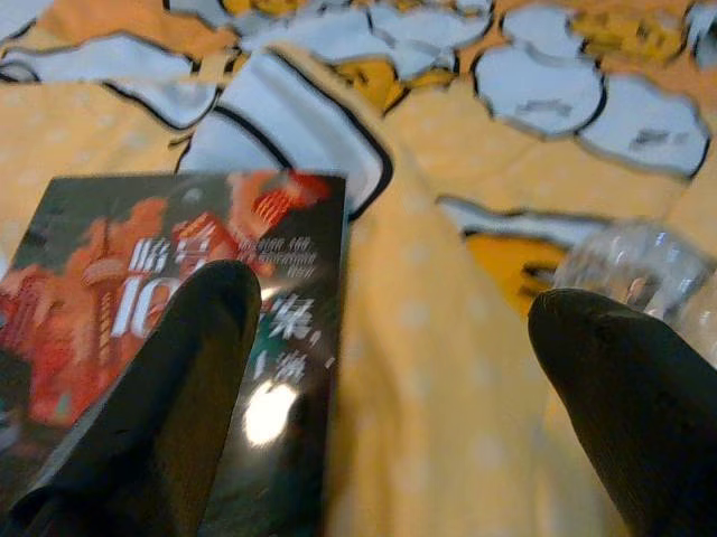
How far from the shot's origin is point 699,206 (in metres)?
0.271

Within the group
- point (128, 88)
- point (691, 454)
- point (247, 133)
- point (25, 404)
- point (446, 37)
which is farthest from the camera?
point (446, 37)

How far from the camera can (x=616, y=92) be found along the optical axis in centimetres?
36.3

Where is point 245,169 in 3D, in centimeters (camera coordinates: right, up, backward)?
(-5.1, 4.3, -20.4)

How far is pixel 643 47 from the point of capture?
420 millimetres

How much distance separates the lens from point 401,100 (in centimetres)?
33.2

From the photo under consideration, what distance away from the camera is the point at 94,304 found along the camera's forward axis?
17.6cm

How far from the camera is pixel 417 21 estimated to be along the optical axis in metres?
0.427

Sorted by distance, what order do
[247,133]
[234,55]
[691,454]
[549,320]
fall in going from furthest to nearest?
[234,55] → [247,133] → [549,320] → [691,454]

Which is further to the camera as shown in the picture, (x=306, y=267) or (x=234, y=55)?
(x=234, y=55)

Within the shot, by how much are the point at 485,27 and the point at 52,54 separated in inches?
14.40

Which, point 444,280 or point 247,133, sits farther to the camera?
point 247,133

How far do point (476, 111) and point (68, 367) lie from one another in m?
0.296

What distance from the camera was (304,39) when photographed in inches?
14.83

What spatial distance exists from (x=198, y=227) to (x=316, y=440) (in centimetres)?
10.0

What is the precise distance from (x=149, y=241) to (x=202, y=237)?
0.023m

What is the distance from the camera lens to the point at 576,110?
1.122 ft

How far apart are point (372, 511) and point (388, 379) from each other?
0.128 feet

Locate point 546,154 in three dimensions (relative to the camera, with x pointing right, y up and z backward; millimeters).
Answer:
(125, 73, -302)

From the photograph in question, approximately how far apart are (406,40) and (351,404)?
1.151ft

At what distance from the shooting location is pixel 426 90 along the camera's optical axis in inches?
13.57

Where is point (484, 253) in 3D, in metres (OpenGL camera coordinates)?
(0.065, 0.006, -0.233)

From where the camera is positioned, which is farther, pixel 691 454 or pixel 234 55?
pixel 234 55
